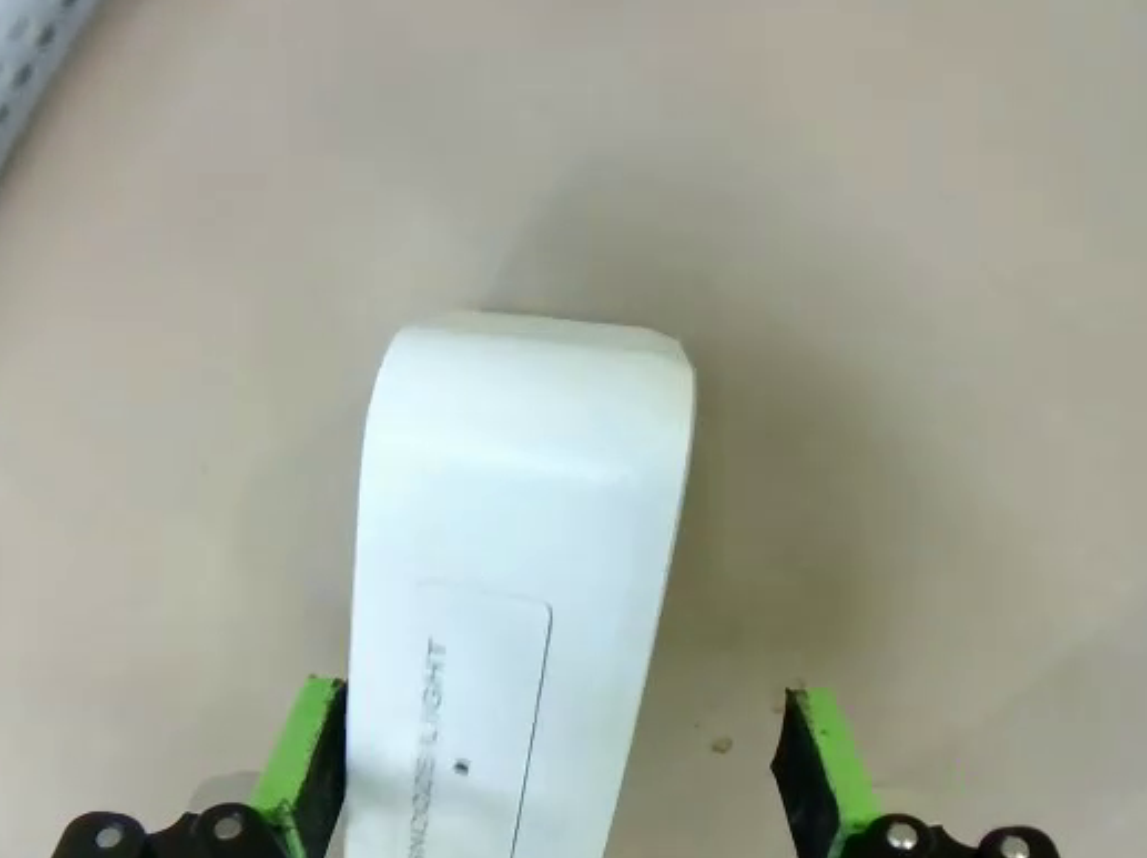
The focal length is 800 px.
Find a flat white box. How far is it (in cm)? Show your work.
Location: (518, 570)
Opposite edges: (352, 625), (649, 657)
Size in pixels = √((649 − 352)² + (657 − 625)²) = 299 px
Real size ≈ 4.8 cm
Distance = focal length × real size / size in pixels = 800 × 4.8 / 299 = 12.8 cm
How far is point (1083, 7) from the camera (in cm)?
14.3
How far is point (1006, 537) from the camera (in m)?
0.179
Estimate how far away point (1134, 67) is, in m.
0.144
